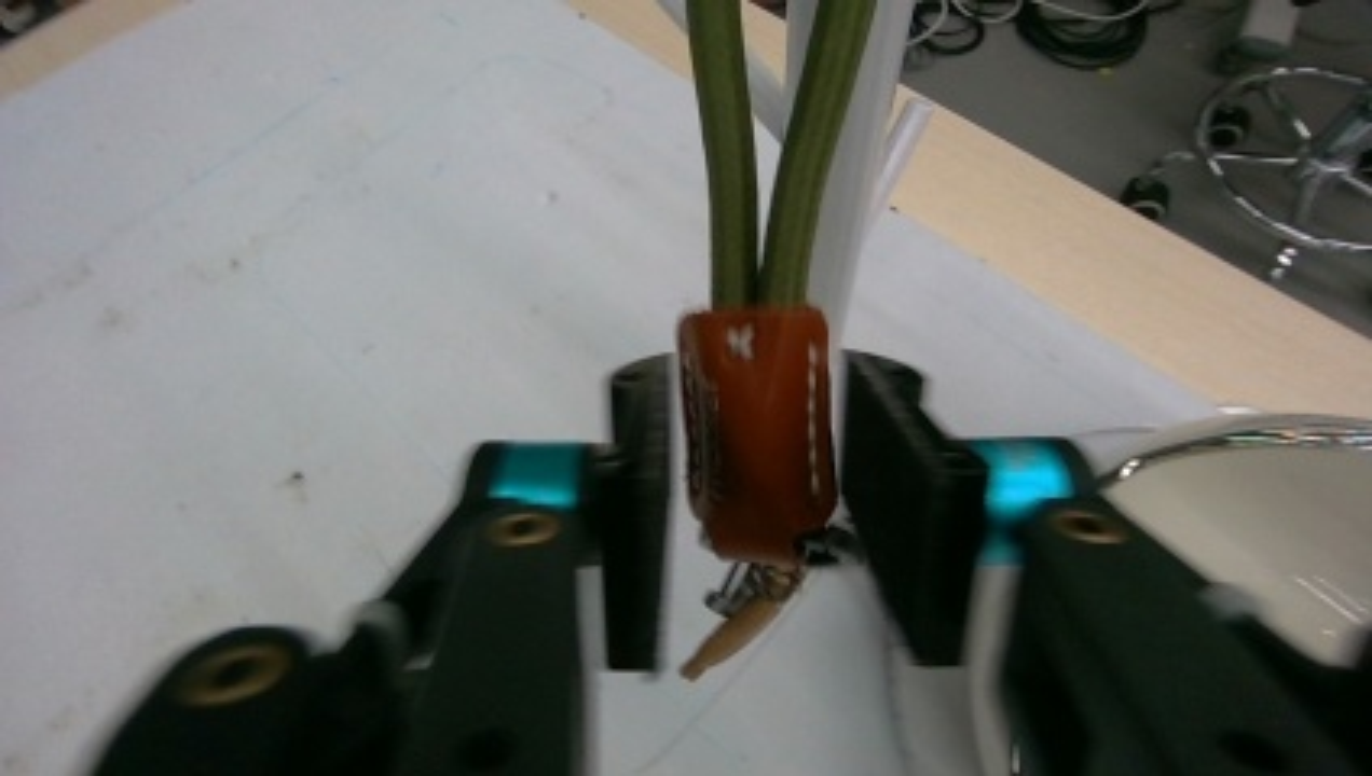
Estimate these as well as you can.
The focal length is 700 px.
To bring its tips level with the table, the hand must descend 13 centimeters.
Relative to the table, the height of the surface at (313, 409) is 0 centimeters.
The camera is 24 centimeters above the table.
